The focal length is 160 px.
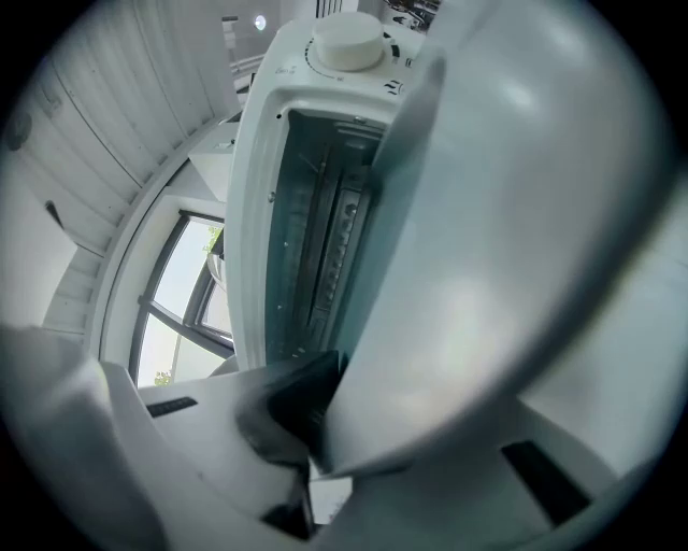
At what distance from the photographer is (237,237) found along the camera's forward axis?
0.303 feet

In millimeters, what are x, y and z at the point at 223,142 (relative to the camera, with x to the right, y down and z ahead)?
(-601, -650, 568)

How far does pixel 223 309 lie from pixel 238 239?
135.3cm

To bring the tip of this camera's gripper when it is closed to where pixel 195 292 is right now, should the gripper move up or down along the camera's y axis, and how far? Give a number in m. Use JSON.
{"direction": "down", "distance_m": 0.098}

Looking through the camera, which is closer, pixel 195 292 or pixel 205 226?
pixel 195 292

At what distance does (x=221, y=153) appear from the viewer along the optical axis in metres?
0.544

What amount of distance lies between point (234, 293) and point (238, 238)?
0.133 feet

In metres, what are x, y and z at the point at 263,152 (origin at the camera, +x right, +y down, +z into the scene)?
(-0.046, -0.070, 0.076)

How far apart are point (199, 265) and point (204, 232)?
1.064ft

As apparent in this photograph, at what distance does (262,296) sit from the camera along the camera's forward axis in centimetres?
12.8

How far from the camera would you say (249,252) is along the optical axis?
0.099 metres

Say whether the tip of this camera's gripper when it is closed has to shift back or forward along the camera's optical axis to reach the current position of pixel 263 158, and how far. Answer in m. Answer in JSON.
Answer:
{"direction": "back", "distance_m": 0.028}

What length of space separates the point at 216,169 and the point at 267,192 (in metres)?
0.956

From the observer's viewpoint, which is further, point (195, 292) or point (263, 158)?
point (195, 292)

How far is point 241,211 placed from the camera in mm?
85

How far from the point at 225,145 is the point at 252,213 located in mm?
903

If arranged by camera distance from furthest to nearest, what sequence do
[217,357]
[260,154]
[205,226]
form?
[205,226] > [217,357] > [260,154]

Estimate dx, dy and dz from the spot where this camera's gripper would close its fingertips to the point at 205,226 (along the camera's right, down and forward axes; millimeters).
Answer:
(-1305, -492, 1143)

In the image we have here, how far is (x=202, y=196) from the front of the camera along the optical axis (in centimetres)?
92.9

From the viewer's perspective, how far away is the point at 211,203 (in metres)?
0.966

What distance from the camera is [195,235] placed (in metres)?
1.205

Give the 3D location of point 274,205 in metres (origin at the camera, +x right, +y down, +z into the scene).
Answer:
(-0.051, -0.050, 0.111)

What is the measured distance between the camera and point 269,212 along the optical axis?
0.109 m

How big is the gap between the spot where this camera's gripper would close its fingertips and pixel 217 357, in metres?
1.303

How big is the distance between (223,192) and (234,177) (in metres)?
1.099

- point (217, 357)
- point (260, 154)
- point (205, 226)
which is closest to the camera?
point (260, 154)
